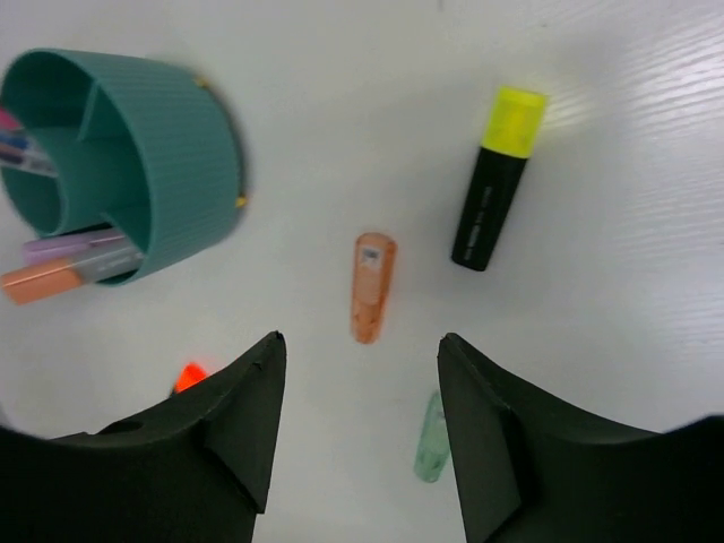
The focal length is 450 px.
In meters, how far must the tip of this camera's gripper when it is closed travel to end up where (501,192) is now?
0.14

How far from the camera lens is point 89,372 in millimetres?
543

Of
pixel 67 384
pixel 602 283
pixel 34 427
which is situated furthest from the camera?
pixel 34 427

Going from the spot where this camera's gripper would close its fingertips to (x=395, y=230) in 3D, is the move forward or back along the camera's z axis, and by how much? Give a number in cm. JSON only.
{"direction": "forward", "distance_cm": 15.1}

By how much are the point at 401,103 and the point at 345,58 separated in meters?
0.05

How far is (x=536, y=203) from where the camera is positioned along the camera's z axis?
256 millimetres

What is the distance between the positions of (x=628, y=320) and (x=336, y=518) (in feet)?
1.09

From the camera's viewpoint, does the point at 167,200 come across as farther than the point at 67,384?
No

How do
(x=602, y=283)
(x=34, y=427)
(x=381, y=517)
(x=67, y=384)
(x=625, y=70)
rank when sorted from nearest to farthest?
(x=625, y=70), (x=602, y=283), (x=381, y=517), (x=67, y=384), (x=34, y=427)

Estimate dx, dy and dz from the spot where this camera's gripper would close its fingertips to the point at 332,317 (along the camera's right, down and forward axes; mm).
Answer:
(-27, 10, 200)

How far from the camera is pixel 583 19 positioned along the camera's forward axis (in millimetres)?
217

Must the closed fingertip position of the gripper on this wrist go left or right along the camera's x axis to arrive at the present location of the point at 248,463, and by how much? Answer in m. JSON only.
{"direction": "left", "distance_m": 0.025}

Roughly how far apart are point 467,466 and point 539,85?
206mm

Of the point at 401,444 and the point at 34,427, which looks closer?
the point at 401,444

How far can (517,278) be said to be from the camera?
27.6 centimetres

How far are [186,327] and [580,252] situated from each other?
354mm

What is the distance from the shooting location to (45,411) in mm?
634

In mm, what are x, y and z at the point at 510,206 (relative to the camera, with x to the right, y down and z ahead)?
(83, -42, 262)

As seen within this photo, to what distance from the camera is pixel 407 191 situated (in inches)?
11.31

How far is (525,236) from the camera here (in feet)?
0.87

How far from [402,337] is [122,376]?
1.207ft

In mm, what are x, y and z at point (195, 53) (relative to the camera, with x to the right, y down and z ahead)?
(-127, -162, 321)

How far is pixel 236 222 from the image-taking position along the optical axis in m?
0.36

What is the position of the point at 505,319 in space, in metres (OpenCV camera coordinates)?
(0.087, 0.028, 0.289)

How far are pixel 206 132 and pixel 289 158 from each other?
57 mm

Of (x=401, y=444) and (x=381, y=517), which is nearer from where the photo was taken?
(x=401, y=444)

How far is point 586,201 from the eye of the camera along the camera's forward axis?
0.24m
